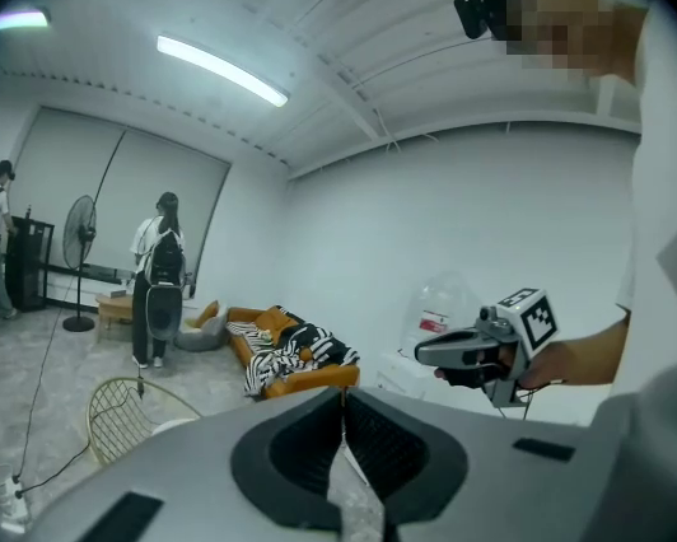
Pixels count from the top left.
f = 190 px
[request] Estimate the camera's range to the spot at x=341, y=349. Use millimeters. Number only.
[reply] 1602
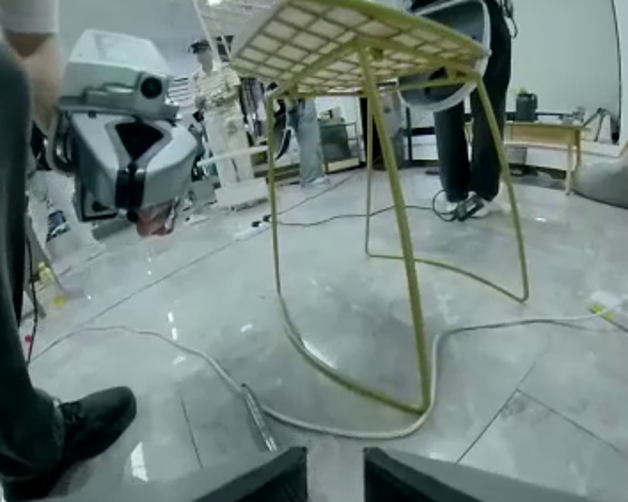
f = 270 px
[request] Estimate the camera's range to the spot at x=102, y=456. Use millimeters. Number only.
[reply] 292
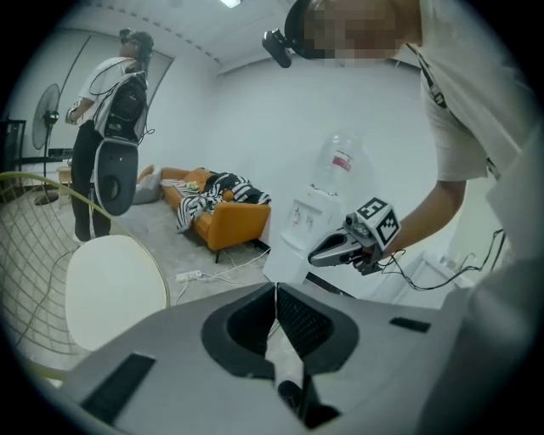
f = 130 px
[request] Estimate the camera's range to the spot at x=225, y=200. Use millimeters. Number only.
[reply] 1281
